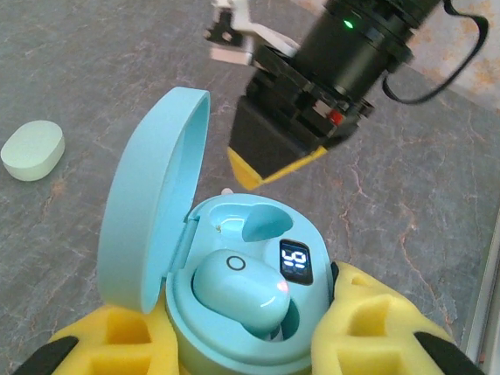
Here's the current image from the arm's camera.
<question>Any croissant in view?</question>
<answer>No.</answer>
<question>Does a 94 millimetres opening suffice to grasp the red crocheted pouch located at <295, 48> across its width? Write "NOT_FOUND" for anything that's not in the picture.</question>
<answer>NOT_FOUND</answer>
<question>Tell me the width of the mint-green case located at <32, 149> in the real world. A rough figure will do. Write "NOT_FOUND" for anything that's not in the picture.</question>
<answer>About 59 millimetres.</answer>
